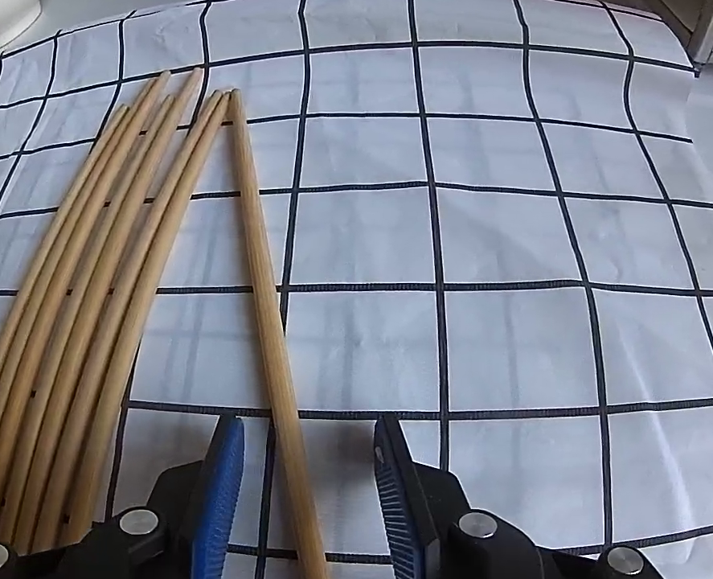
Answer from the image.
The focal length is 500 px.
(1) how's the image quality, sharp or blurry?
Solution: fairly sharp, evenly lit, slight wide-angle distortion
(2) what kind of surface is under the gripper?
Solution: A white cloth-like cover with a dark grid pattern.
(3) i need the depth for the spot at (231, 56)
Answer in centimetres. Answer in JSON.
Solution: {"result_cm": 20.3}
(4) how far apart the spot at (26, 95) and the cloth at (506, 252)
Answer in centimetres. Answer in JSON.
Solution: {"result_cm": 25.3}
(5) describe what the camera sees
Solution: Several thin wooden sticks lie on a white cloth with a dark grid pattern, one set apart from the rest between two gripper fingers with blue pads.
